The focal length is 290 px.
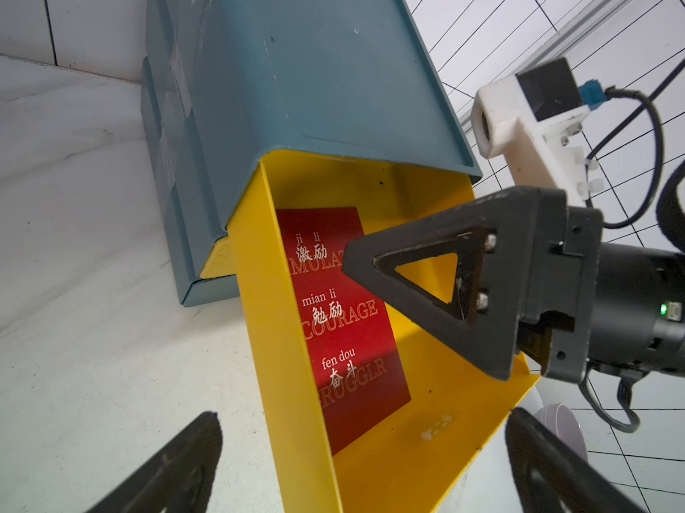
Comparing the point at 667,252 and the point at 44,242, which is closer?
the point at 667,252

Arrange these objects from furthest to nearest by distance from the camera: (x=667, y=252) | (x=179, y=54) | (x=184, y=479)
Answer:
(x=179, y=54)
(x=667, y=252)
(x=184, y=479)

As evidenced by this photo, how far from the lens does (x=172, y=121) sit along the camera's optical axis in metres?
0.215

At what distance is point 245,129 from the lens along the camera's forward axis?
0.400 ft

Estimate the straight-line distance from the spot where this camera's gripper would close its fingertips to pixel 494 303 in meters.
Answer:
0.063

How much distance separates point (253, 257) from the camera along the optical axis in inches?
5.16

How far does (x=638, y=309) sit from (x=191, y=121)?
9.70 inches

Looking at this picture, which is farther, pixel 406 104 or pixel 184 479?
pixel 406 104

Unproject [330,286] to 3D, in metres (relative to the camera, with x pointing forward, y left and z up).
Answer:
(0.185, 0.007, -0.018)

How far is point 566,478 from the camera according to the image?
64mm

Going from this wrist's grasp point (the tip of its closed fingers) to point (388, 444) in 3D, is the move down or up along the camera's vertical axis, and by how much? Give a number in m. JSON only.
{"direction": "down", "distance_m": 0.054}

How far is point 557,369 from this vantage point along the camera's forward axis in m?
0.104

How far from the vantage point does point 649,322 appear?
0.378ft

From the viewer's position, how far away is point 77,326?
23.0 cm

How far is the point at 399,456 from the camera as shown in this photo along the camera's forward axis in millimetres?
155

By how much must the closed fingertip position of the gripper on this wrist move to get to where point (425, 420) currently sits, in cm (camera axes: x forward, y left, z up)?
(9.0, -5.0, -4.9)

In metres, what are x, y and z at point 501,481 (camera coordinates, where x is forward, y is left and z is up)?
(0.442, -0.250, -0.332)

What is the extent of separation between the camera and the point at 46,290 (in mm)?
227

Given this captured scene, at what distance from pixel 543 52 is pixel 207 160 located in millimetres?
647

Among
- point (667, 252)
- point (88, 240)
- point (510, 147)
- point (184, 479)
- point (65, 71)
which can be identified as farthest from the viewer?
point (65, 71)

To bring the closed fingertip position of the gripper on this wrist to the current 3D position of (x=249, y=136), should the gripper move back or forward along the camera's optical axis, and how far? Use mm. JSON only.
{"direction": "forward", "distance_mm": 24}

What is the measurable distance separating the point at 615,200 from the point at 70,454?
752mm

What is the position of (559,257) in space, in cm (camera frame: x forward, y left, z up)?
(10.5, -8.2, 0.0)

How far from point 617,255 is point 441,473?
0.408 ft

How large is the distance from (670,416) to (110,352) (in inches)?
31.46

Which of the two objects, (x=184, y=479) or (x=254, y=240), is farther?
(x=254, y=240)
